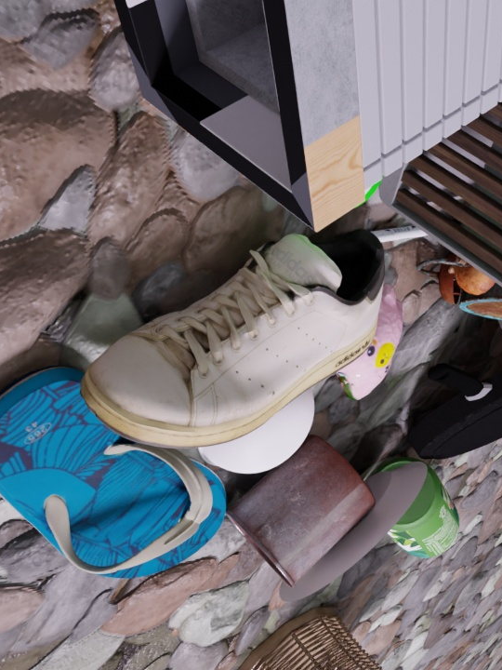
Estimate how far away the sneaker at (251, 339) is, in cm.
55.3
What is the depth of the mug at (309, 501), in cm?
77.3
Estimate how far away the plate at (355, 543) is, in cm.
83.2
